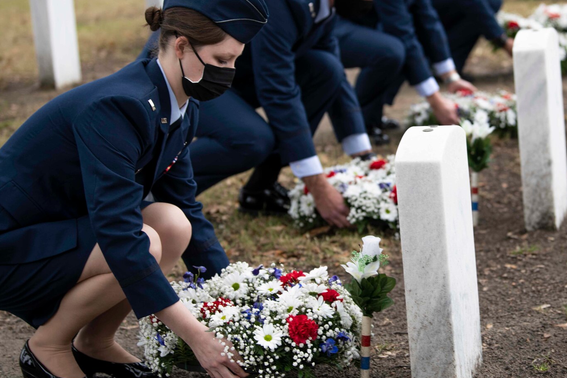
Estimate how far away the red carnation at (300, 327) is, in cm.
289.1
